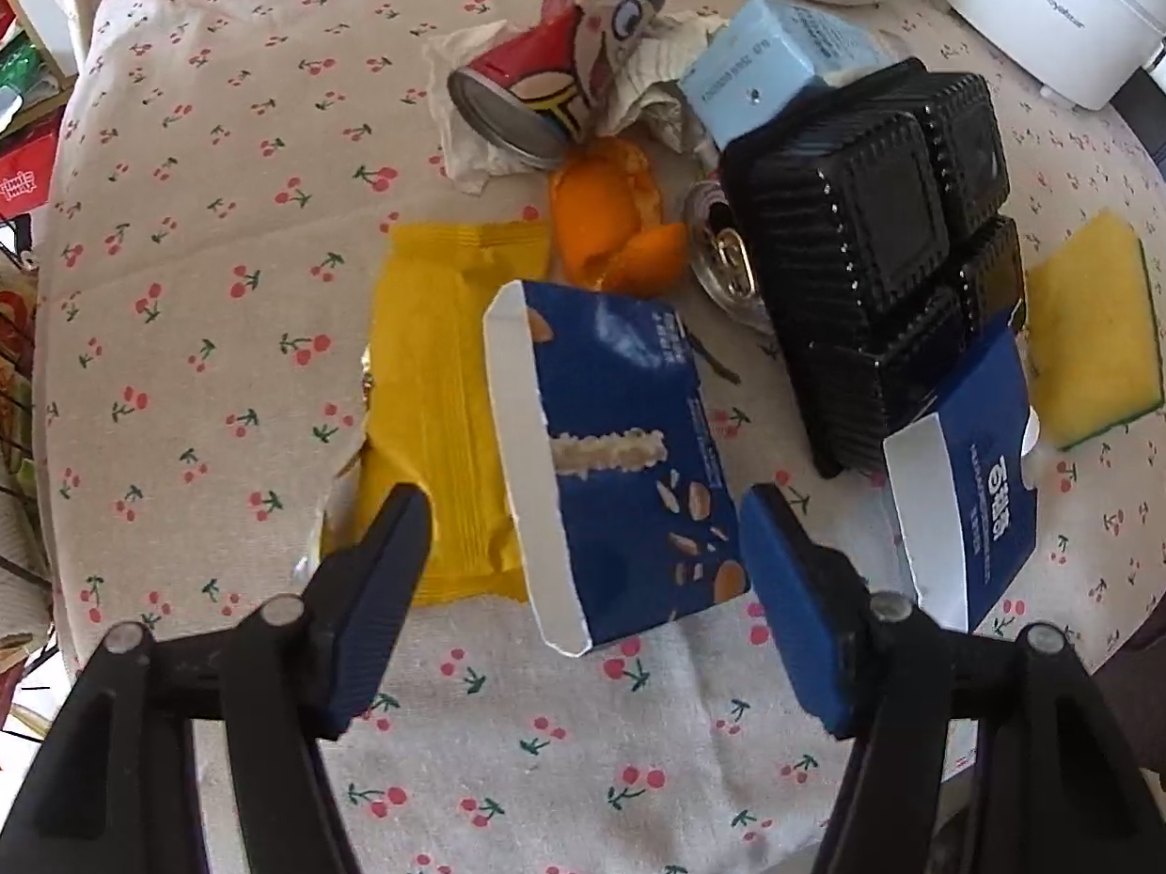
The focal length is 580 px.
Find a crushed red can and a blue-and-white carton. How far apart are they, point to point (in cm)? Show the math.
Crushed red can: at (532, 95), depth ≈ 15.9 cm
Blue-and-white carton: at (621, 507), depth ≈ 13.4 cm
Difference across the image ≈ 11.5 cm
Depth difference = 15.9 - 13.4 = 2.5 cm
Total distance = sqrt(difference across the image^2 + depth difference^2) = sqrt(11.5^2 + 2.5^2) = 11.8 cm
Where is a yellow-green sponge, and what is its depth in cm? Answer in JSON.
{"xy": [1080, 354], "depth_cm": 15.8}
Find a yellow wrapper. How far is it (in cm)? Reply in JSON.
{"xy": [433, 439], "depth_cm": 14.9}
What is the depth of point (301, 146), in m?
0.21
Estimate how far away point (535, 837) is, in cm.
12.4
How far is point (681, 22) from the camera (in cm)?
19.2
